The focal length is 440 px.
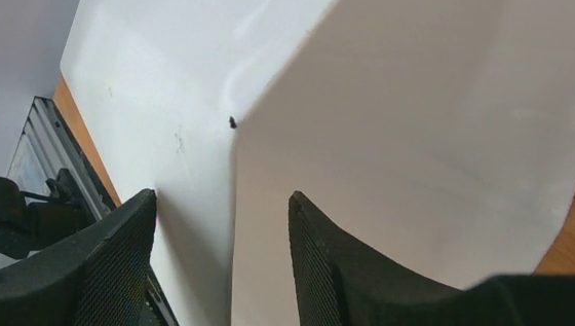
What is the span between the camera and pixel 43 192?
0.670 metres

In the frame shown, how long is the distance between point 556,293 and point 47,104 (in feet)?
2.762

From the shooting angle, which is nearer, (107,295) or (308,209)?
(107,295)

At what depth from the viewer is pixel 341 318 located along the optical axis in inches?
2.93

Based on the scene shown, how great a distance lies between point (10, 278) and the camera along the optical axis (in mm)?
71

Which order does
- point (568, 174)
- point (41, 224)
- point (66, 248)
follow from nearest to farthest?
point (66, 248) → point (568, 174) → point (41, 224)

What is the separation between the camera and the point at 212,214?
0.120 m

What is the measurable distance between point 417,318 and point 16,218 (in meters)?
0.537

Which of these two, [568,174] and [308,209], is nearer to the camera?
[308,209]

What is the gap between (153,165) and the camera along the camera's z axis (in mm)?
145

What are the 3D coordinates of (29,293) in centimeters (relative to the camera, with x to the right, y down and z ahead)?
(-3.8, 1.9, 6.1)

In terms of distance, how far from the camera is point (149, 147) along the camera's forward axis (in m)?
0.148

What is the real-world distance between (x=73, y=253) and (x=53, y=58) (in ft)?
2.522

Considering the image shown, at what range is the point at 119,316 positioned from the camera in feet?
0.334

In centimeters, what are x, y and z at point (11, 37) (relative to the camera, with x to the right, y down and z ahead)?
(-45.3, -20.5, 66.8)

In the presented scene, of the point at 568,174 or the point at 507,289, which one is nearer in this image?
the point at 507,289

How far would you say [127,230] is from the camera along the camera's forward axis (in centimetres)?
10.8

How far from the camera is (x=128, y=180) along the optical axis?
165mm

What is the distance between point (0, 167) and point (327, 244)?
877 millimetres

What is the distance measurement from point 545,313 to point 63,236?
0.594 metres

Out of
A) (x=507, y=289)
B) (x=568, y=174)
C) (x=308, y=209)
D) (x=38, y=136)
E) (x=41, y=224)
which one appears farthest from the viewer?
(x=38, y=136)

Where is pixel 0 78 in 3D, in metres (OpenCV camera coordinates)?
(-0.488, -0.143, 0.693)

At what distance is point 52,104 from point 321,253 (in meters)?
0.788
